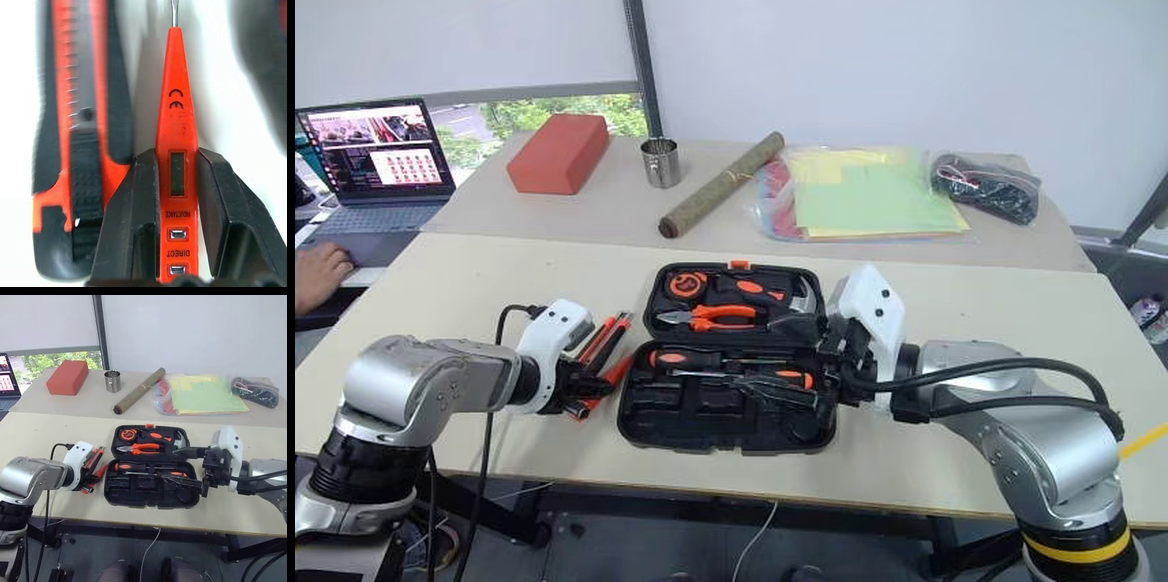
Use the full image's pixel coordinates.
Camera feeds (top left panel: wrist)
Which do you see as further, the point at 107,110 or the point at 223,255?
the point at 107,110

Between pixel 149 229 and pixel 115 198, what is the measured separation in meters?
0.016

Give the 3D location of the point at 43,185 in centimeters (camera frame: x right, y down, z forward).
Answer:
(-3.7, 1.6, 9.0)

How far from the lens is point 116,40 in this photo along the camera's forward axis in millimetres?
91

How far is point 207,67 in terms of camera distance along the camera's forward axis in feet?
0.339

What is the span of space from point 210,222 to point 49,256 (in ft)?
0.200

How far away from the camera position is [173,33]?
93 mm

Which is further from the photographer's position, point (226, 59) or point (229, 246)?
point (226, 59)

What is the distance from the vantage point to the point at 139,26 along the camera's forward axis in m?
0.103

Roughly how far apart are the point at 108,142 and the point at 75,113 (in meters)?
0.016

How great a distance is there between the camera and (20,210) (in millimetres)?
102

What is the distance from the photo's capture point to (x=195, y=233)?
0.303ft

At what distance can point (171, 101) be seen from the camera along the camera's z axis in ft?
0.299

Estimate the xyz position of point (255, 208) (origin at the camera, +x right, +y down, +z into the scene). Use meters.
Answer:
(0.031, 0.018, 0.064)

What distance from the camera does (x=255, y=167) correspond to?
105 mm
